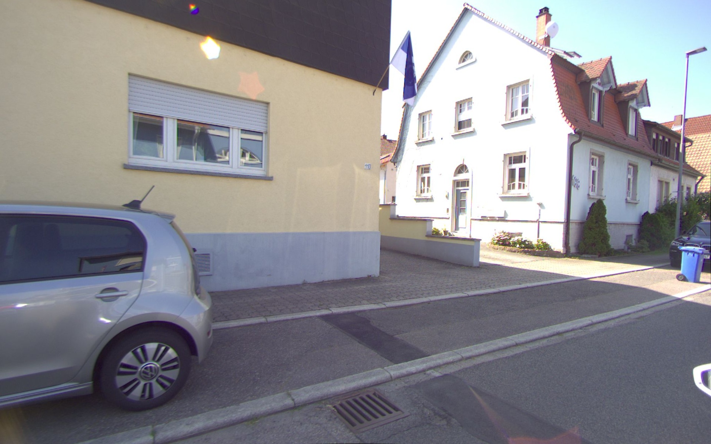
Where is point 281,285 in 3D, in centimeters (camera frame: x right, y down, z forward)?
(-145, 112, 692)

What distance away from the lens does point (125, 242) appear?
2.58 m

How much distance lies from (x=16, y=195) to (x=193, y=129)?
6165mm

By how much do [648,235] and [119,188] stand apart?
21.8 m

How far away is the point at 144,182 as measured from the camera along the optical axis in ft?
18.5

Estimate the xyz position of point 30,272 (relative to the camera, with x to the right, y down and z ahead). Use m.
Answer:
(-2.16, 0.31, 2.40)

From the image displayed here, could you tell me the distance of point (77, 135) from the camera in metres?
5.10

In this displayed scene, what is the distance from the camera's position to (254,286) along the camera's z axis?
6.68m

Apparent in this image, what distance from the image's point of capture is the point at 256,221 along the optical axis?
22.0ft

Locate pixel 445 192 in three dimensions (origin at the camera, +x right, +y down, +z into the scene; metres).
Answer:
(4.47, -1.57, 18.65)

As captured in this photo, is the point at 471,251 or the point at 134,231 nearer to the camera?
the point at 134,231

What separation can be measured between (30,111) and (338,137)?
4.89 meters

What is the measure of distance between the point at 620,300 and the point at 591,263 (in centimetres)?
544

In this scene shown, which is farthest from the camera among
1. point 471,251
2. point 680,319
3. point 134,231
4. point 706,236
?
point 706,236

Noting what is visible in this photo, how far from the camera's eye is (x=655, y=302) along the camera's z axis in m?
7.21

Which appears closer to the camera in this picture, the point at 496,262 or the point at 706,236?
the point at 496,262

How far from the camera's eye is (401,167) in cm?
2155

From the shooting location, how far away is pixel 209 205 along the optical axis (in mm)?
6215

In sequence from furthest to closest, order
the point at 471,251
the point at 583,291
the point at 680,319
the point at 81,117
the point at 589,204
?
the point at 589,204 → the point at 471,251 → the point at 583,291 → the point at 680,319 → the point at 81,117

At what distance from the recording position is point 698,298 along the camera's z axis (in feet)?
25.2

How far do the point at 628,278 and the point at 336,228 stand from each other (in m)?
7.98

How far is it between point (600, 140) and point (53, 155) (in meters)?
17.4

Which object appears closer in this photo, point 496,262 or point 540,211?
point 496,262
